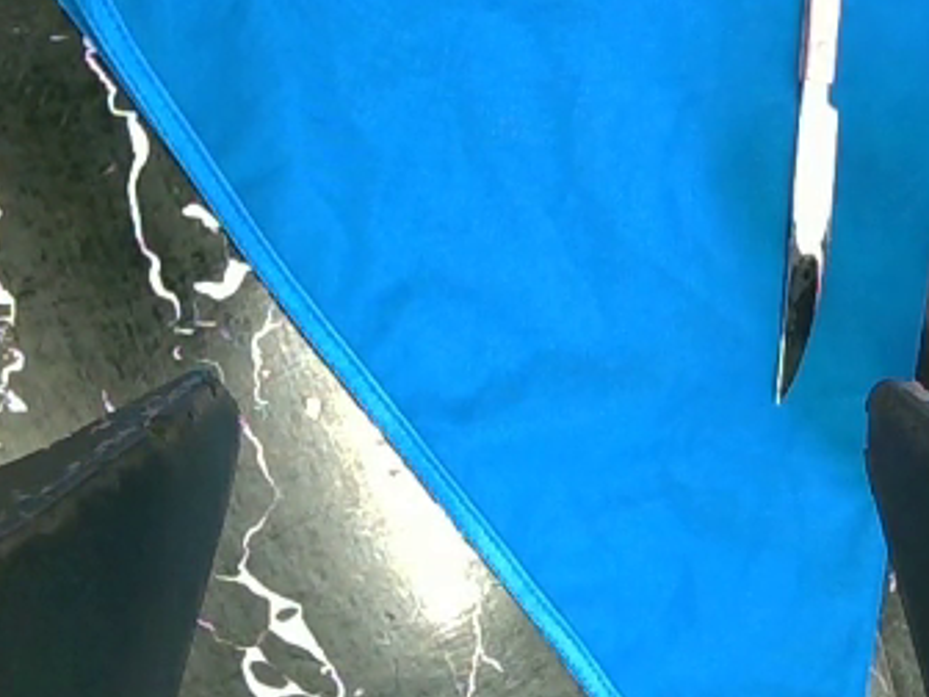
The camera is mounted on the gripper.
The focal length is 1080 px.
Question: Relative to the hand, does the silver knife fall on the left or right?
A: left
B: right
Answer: B: right

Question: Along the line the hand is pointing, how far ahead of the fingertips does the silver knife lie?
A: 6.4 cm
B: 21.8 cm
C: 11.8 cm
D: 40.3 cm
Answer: B: 21.8 cm

